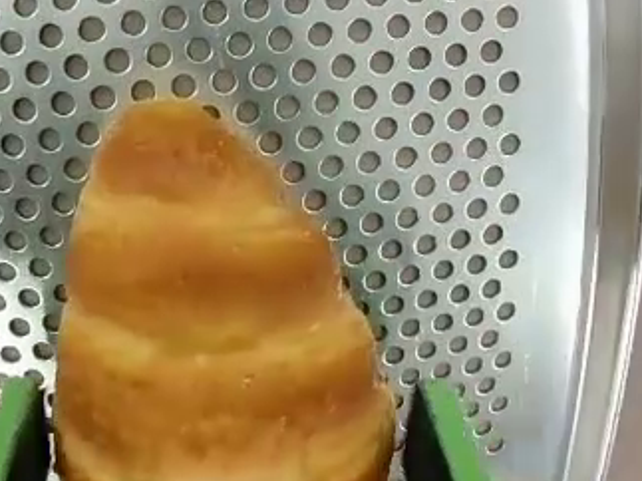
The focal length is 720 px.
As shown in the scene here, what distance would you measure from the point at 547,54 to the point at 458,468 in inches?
3.51

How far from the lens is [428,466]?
0.12 metres

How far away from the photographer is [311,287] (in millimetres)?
118

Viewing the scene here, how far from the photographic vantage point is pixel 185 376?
0.359ft

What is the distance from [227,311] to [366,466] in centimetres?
4.0

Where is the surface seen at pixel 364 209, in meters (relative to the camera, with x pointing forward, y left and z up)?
(0.155, -0.010, 0.007)

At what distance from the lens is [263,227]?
11.5cm

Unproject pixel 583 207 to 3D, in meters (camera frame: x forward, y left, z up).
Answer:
(0.165, -0.063, 0.007)

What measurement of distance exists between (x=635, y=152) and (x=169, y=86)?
0.341 feet

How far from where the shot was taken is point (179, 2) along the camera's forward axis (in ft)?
0.43

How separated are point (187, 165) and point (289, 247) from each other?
2.1 cm

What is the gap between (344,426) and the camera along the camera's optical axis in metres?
0.12

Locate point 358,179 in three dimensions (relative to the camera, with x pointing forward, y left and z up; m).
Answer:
(0.153, -0.008, 0.013)

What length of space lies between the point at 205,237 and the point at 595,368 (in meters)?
0.12

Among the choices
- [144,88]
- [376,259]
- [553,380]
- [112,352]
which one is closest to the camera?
[112,352]

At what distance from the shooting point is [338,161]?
0.497ft

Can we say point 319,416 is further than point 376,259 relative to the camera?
No

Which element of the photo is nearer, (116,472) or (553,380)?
(116,472)

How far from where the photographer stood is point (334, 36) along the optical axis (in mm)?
140

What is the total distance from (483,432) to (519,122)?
0.275 feet

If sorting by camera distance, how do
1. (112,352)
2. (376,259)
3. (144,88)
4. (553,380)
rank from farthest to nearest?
1. (553,380)
2. (376,259)
3. (144,88)
4. (112,352)

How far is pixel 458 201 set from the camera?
0.520 ft
